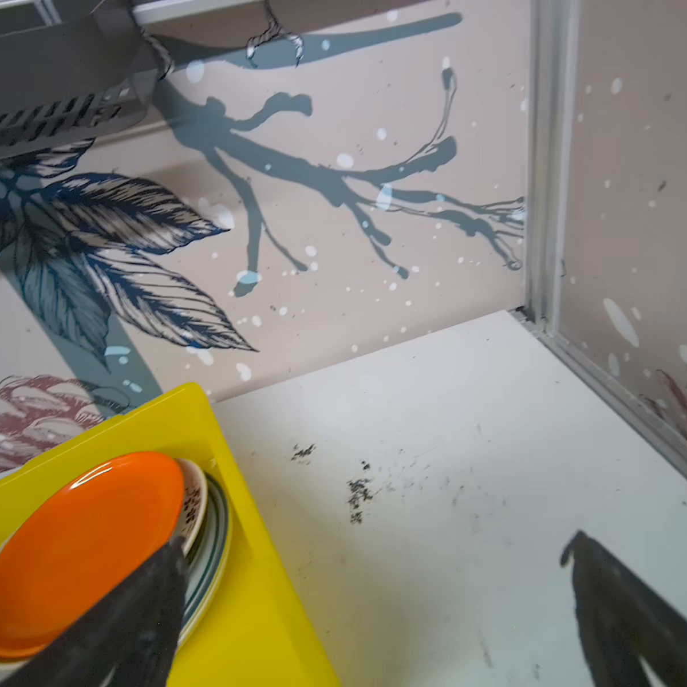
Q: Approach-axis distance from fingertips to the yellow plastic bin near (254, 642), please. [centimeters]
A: approximately 10.7 centimetres
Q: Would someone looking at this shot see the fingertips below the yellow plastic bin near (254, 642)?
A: no
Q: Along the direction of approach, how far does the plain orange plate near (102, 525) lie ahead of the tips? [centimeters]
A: approximately 16.7 centimetres
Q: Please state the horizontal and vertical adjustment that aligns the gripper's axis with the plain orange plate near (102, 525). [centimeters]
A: left by 23.5 centimetres / down by 19.4 centimetres
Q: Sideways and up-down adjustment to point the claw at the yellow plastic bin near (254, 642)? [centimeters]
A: left by 9.6 centimetres / down by 24.5 centimetres
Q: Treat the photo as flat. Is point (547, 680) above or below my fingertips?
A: below
